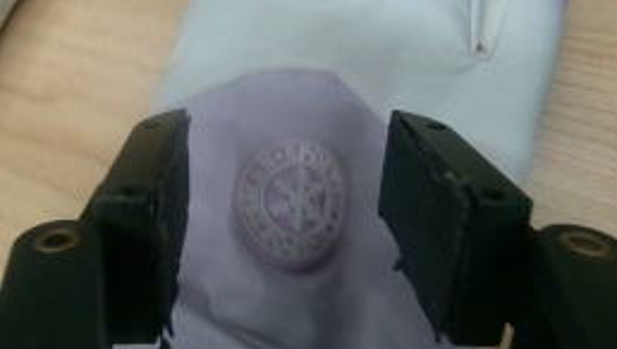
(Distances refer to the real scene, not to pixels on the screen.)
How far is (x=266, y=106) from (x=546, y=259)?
72mm

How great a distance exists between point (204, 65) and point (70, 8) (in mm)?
85

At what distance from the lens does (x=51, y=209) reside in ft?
0.53

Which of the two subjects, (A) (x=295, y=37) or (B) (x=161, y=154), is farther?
(A) (x=295, y=37)

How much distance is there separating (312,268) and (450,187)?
0.133 feet

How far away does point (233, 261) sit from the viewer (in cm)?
10.9

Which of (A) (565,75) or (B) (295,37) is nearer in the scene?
(B) (295,37)

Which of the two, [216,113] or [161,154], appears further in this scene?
[216,113]

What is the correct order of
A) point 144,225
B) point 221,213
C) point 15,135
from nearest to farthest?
point 144,225 < point 221,213 < point 15,135

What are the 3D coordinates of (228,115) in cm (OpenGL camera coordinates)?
(-2.0, 1.4, -12.5)

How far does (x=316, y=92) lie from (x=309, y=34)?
1.8cm

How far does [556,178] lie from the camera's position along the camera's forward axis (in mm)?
166

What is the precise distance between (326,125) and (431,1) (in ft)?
0.14

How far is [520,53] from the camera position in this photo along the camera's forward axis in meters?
0.13

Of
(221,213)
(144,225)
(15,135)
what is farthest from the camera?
(15,135)

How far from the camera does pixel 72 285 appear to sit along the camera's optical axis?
56 millimetres

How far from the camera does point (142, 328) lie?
0.07m

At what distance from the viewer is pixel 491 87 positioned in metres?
0.12

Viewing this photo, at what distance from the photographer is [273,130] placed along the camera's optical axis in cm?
12.0

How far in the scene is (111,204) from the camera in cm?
6.7

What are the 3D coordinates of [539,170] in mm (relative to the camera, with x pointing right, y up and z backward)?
(68, 2, -166)

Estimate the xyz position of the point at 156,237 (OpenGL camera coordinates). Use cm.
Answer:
(-2.0, -0.9, -6.9)
